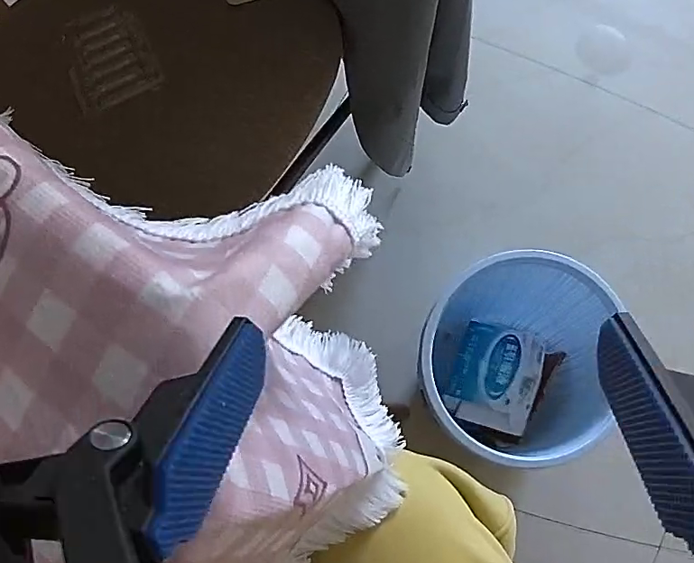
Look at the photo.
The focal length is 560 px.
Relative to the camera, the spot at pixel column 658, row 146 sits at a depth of 92 centimeters.
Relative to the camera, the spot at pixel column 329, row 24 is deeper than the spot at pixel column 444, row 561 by 23 centimeters.
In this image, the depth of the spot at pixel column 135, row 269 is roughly 13 centimeters.
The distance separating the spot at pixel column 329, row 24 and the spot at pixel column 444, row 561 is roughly 50 centimeters.
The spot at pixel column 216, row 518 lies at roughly 12 centimeters from the camera.
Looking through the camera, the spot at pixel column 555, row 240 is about 88 centimeters away.
